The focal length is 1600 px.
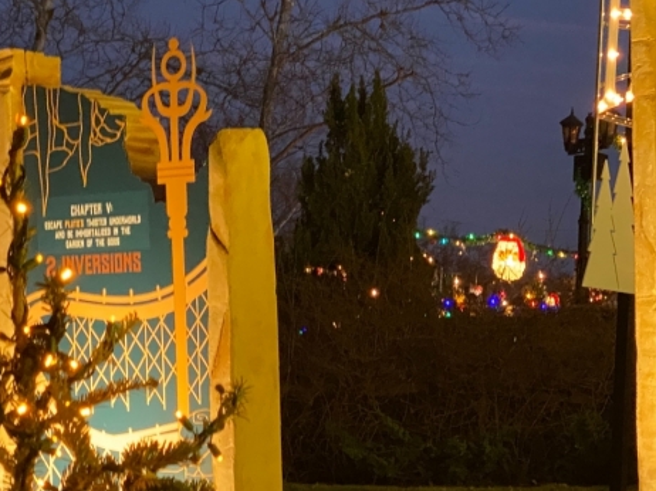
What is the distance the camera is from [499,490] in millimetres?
17087

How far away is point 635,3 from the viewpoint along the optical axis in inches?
358

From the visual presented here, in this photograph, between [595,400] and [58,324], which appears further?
[595,400]

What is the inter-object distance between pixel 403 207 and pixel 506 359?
10.2ft

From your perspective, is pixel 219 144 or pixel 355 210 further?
pixel 355 210

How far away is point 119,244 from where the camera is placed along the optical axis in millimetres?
9254

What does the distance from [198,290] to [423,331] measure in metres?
12.3

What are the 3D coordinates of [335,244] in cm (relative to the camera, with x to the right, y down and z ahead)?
(11, -1, 2221)

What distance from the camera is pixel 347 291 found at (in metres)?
21.2

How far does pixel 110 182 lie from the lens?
937cm

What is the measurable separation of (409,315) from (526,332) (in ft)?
5.08

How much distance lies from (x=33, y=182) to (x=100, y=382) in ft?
4.59

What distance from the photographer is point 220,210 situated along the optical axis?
8.72 m

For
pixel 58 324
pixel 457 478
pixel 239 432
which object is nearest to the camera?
pixel 58 324

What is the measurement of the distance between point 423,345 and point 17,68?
461 inches

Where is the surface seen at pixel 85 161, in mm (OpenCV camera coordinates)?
(-1429, -499, 9544)

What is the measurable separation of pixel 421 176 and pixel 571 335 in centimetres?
377

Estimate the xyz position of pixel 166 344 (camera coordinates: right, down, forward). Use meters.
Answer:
(-0.89, 0.55, 8.95)

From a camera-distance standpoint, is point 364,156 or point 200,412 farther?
point 364,156

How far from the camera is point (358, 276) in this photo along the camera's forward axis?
21.5 metres

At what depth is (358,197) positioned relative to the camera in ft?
74.0

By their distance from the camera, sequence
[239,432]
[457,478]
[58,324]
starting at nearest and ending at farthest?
[58,324] → [239,432] → [457,478]

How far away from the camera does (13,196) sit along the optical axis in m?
3.93
